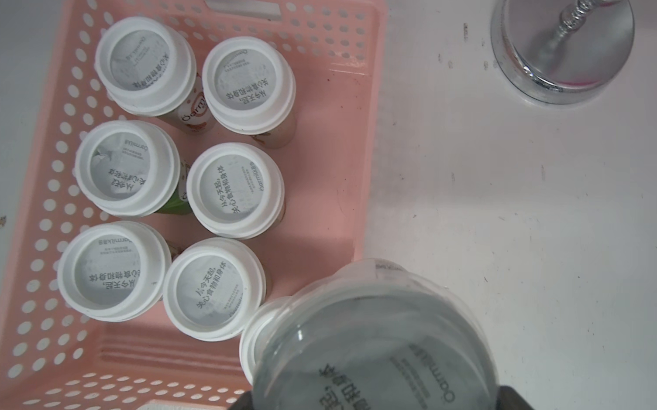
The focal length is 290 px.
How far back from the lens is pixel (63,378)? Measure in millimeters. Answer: 265 mm
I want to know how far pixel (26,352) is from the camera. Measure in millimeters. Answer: 244 mm
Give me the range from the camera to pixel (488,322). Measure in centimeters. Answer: 27.9 cm
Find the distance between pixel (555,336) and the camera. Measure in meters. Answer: 0.272 m
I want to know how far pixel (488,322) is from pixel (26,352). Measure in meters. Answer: 0.401 m
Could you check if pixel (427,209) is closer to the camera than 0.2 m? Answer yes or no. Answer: no
